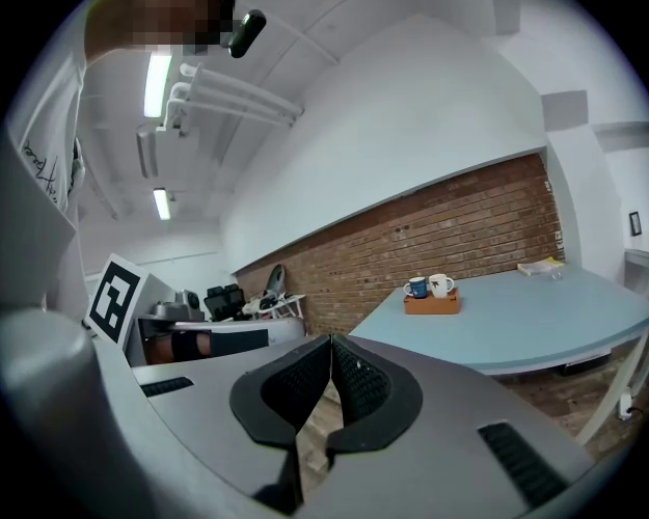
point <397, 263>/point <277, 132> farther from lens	Point <277, 132>.
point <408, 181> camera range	0.86 m.
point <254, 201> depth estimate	2.27 m.
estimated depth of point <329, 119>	1.15 m.
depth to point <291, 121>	1.46 m.
